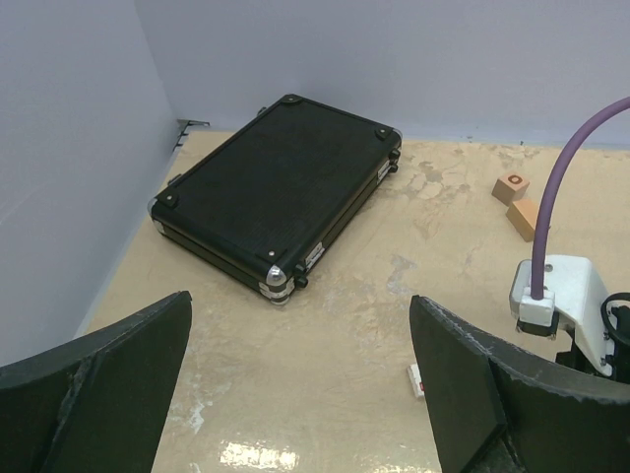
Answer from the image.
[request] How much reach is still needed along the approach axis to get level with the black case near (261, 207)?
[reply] about 24.6 centimetres
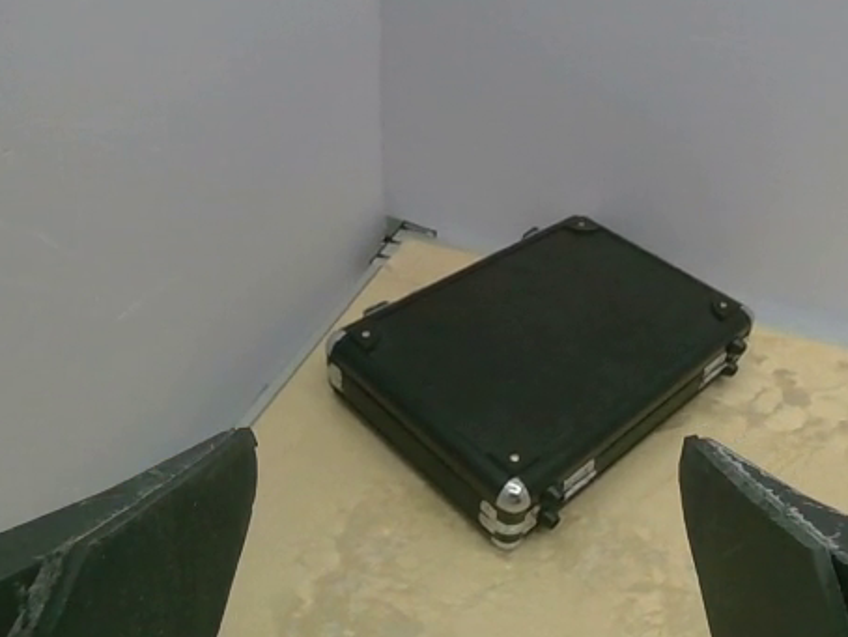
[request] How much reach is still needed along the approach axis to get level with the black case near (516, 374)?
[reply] about 24.6 centimetres
